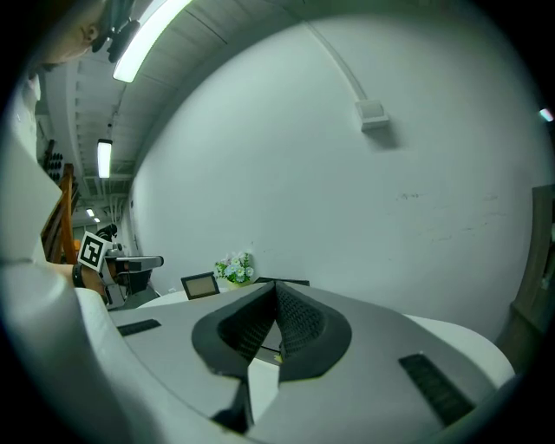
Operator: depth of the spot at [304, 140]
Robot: The spot at [304, 140] has a depth from the camera of 39.9 cm.
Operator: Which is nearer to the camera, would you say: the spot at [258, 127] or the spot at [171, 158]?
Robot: In the comparison between the spot at [258, 127] and the spot at [171, 158], the closer to the camera is the spot at [258, 127].
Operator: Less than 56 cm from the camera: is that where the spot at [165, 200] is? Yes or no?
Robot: No
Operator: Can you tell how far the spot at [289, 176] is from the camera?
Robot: Along the camera's viewing axis, the spot at [289, 176] is 43.7 cm out.
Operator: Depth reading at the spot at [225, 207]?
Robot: The depth of the spot at [225, 207] is 58.4 cm.
